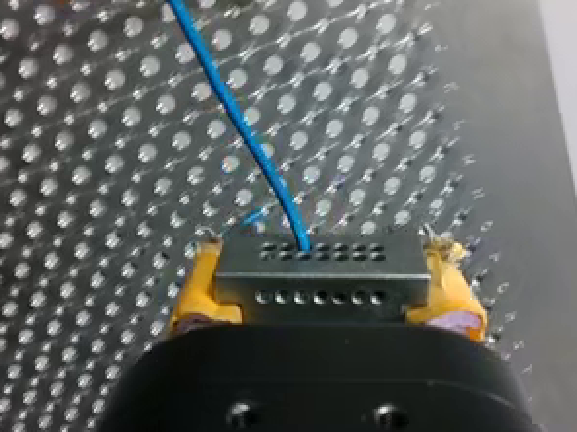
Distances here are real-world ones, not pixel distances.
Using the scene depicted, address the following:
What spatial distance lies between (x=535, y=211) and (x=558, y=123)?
0.048m

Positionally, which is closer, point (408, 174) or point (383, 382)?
point (383, 382)

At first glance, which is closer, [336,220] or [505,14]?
[505,14]

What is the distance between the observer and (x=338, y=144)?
312 millimetres

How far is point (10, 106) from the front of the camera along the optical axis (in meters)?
0.321

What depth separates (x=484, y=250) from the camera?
0.326m

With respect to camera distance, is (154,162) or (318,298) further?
(154,162)

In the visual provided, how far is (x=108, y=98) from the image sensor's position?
1.037 feet

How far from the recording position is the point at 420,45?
29.2 centimetres

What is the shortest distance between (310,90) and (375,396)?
242mm

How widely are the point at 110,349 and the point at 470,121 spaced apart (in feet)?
0.826

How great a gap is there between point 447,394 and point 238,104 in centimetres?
24.9

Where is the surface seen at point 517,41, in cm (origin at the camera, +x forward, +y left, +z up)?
(28.9, -11.3, 8.6)

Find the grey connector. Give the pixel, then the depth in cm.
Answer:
(320, 275), 12.0 cm

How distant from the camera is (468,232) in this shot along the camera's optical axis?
323 millimetres

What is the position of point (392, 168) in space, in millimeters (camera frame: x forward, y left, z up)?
(314, -56, 26)

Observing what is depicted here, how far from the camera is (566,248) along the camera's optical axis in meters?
0.322

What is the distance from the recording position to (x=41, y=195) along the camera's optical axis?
33.7cm
